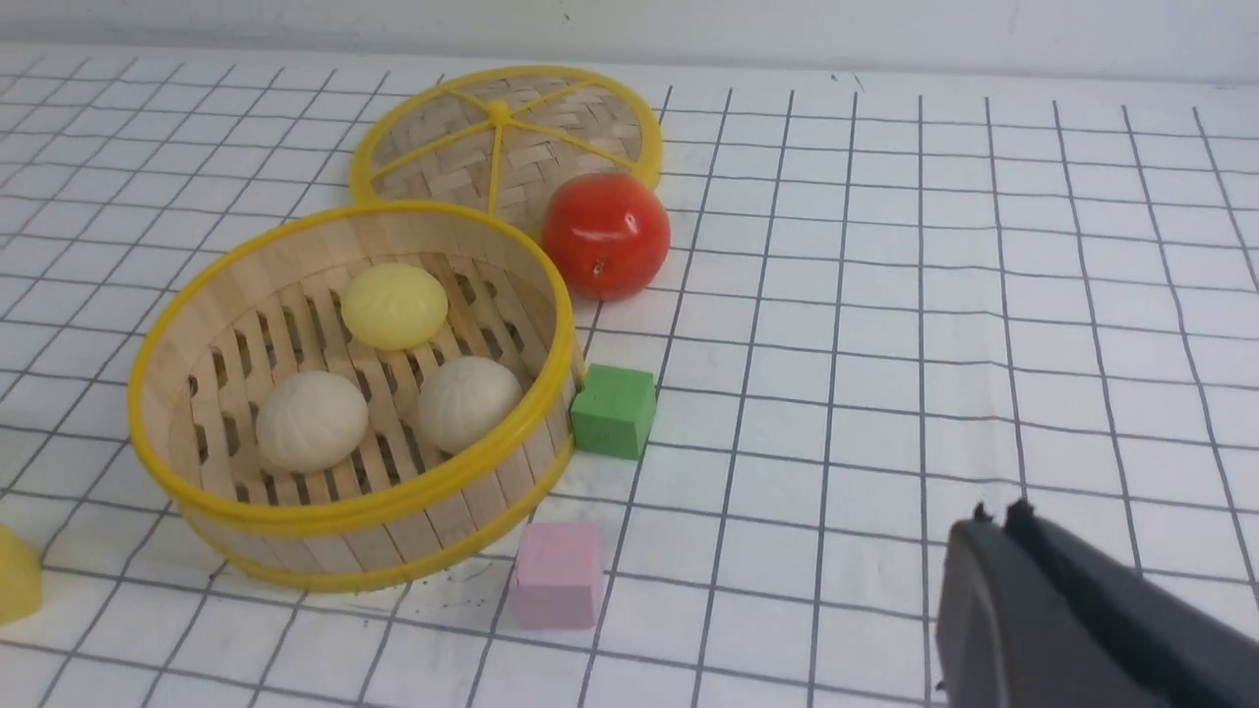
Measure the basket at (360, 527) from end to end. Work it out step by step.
Actual size ~ 20.5 cm
Endpoints: (147, 469), (574, 327)
Apparent size = sqrt((574 - 147)**2 + (469 - 327)**2) = 450 px
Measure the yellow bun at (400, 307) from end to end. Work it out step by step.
Actual size ~ 5.5 cm
Endpoints: (341, 307), (447, 307)
Apparent size = 447 - 341 = 106 px
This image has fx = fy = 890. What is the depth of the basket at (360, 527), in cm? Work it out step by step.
Distance = focal length * actual size / apparent size = 890 * 20.5 / 450 = 40.5 cm
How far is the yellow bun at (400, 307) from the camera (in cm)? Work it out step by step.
Distance = focal length * actual size / apparent size = 890 * 5.5 / 106 = 46.2 cm
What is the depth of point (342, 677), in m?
0.403
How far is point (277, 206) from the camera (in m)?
0.647
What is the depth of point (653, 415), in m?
0.489
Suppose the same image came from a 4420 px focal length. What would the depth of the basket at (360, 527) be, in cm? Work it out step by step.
Distance = focal length * actual size / apparent size = 4420 * 20.5 / 450 = 201.4 cm
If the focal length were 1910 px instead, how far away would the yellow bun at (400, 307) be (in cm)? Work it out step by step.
Distance = focal length * actual size / apparent size = 1910 * 5.5 / 106 = 99.1 cm
